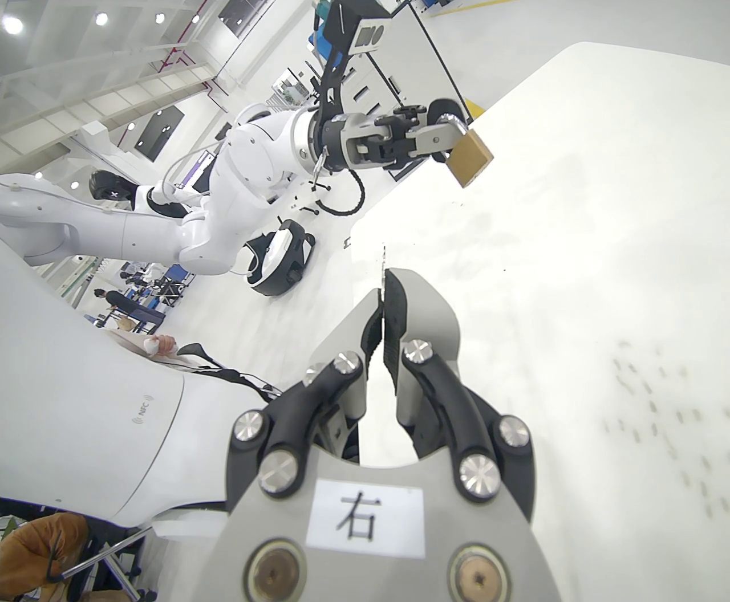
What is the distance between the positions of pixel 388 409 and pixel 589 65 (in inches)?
23.84

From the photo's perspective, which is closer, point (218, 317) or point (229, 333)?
point (229, 333)

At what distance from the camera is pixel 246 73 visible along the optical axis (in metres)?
4.919

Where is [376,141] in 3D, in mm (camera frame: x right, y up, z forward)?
(2, 140, 259)

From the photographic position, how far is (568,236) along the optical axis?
0.295 meters

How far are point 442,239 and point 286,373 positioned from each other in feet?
4.629

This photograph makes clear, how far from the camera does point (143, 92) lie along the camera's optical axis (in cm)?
415.0

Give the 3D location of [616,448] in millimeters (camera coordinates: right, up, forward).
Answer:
(169, -114, 181)

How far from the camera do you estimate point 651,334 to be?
202mm

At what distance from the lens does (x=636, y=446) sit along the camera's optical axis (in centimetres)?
17.4

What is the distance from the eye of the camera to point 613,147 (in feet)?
1.019

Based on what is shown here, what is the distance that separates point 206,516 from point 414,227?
563mm

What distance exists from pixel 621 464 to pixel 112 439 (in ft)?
1.703

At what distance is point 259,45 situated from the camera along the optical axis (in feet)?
15.391

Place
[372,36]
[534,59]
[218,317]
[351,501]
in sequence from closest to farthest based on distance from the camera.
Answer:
[351,501] → [372,36] → [534,59] → [218,317]

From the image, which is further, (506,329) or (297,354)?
(297,354)

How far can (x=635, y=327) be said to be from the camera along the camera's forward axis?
0.212 metres

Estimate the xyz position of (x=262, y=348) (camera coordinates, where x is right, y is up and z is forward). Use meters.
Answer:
(-0.788, -0.431, 1.900)

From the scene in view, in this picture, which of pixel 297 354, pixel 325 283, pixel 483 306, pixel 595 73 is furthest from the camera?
pixel 325 283

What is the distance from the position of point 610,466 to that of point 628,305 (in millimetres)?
128

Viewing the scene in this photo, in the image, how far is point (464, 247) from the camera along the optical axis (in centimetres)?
39.2

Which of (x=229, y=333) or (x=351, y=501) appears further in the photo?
(x=229, y=333)

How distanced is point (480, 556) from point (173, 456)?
453 mm
